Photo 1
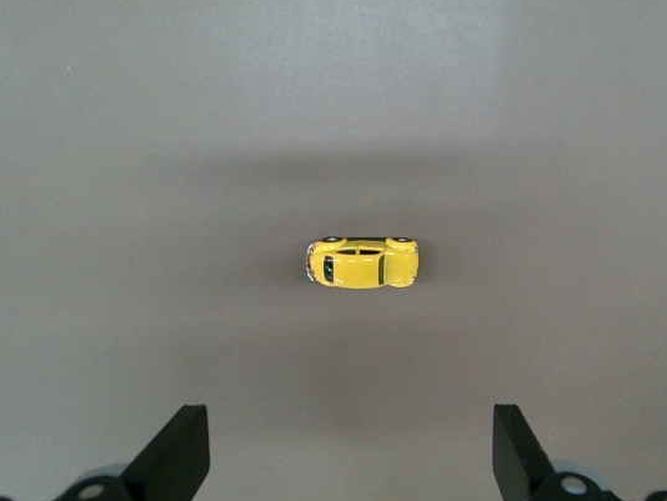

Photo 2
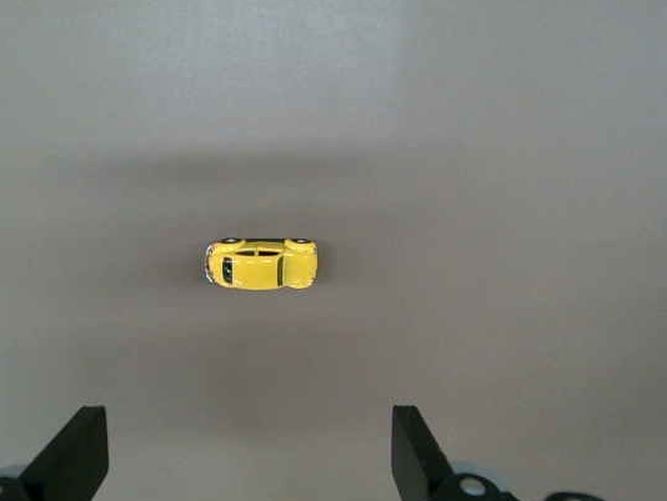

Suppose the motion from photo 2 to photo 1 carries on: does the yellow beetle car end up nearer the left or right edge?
Right.
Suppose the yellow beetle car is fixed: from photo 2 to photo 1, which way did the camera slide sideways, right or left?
Left.
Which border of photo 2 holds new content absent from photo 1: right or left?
Right.
